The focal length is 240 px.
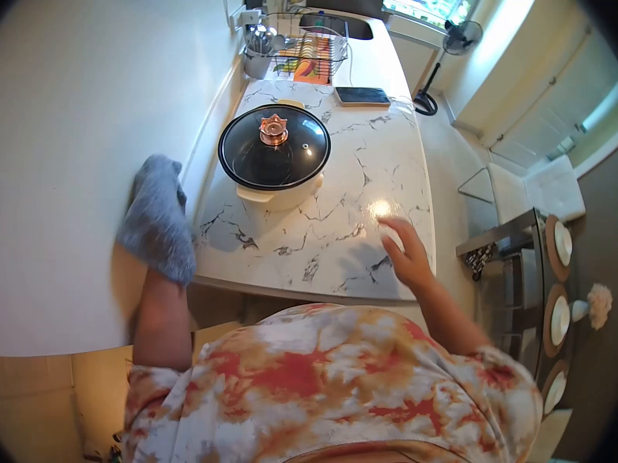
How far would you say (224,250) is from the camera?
1.495 feet

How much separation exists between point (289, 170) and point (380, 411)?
42.8cm

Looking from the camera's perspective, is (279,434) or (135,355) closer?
(279,434)

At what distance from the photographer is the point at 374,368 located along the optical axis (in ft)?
0.66

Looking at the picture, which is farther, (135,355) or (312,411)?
(135,355)

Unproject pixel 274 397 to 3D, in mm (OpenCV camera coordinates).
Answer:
(-30, 151, 176)

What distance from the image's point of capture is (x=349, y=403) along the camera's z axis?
0.17m

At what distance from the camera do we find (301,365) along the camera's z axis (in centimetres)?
21.1

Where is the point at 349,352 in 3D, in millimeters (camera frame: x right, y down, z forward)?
(45, 128, 228)

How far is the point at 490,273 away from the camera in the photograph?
1.47 meters

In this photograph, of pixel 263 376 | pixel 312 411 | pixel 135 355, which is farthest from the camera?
pixel 135 355

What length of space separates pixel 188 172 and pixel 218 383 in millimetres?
413

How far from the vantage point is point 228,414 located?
154mm

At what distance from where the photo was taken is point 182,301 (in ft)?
1.02

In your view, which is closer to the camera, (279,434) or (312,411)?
(279,434)

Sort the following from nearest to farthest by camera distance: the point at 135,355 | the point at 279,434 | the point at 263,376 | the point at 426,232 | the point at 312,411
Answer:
the point at 279,434 → the point at 312,411 → the point at 263,376 → the point at 135,355 → the point at 426,232

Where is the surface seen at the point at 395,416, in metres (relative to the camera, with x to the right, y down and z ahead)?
(0.074, 0.152, 0.142)

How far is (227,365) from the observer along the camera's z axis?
210mm

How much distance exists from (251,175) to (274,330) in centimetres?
30.1

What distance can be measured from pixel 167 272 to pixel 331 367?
250mm

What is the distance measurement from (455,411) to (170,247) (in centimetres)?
38.0

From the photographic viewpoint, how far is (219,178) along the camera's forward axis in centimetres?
49.5

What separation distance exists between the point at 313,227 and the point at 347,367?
0.32 m
